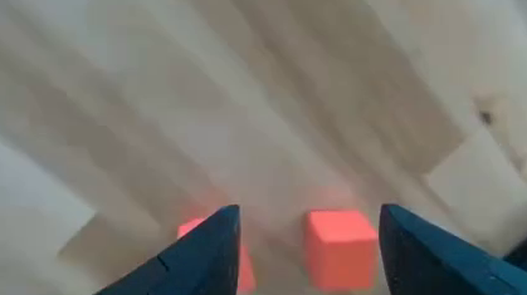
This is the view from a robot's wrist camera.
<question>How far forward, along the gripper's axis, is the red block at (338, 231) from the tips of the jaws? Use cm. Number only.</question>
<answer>8.3</answer>
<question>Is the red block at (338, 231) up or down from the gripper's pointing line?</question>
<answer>down</answer>
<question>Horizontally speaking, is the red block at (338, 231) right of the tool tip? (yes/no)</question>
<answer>yes</answer>
